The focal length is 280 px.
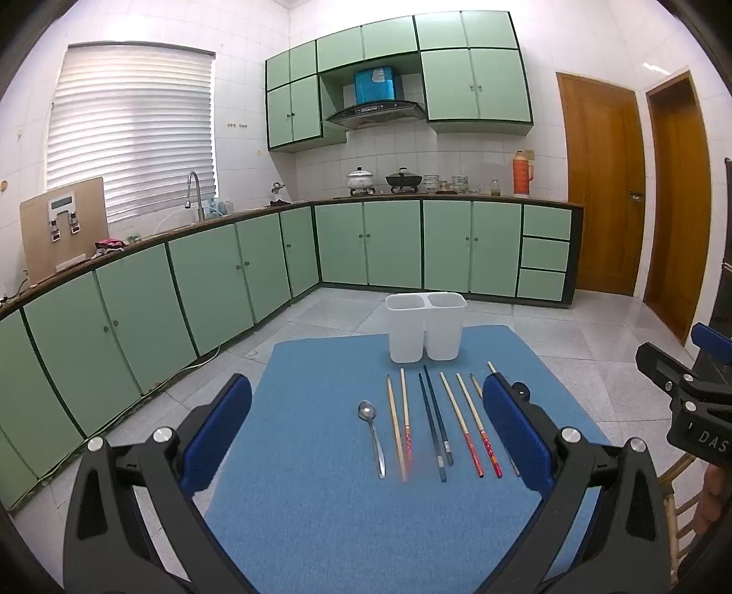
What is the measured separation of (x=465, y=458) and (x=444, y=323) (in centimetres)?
25.5

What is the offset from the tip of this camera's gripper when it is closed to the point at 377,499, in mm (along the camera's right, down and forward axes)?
(12, 209, 150)

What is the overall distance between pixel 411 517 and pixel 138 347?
1.425 metres

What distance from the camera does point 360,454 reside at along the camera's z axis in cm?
35.1

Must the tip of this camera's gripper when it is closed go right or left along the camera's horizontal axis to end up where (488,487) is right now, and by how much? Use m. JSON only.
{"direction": "right", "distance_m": 0.153}

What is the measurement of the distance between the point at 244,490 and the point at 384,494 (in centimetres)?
18.5

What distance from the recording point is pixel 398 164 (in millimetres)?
2388

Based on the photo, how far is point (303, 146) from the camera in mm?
2452

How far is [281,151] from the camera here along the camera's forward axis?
2.499 m

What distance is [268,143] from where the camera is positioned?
234.2cm

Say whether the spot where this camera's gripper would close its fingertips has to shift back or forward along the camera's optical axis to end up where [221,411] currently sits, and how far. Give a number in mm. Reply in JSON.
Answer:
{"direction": "back", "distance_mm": 49}

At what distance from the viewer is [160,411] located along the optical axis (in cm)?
103.0

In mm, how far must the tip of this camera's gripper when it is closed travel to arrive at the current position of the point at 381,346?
496

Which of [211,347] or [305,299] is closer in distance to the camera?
[211,347]

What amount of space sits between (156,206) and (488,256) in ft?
7.827

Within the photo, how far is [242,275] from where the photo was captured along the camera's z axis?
1661 mm

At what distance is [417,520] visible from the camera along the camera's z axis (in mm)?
247

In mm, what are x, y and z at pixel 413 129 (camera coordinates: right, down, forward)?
(417, -1557, 2205)

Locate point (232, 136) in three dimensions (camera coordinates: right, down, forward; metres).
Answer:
(-1.177, -1.424, 1.934)

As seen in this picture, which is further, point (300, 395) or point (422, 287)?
point (422, 287)

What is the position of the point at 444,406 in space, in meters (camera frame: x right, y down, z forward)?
(0.127, 0.176, 0.428)

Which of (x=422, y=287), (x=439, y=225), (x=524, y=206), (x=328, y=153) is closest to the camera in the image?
(x=524, y=206)

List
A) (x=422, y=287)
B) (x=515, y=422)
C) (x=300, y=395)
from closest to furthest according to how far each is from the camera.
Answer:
(x=515, y=422)
(x=300, y=395)
(x=422, y=287)

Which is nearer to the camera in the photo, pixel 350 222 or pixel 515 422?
pixel 515 422

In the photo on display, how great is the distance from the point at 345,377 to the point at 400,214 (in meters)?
1.727

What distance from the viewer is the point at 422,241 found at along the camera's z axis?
204.5 centimetres

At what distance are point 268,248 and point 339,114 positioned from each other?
1.269m
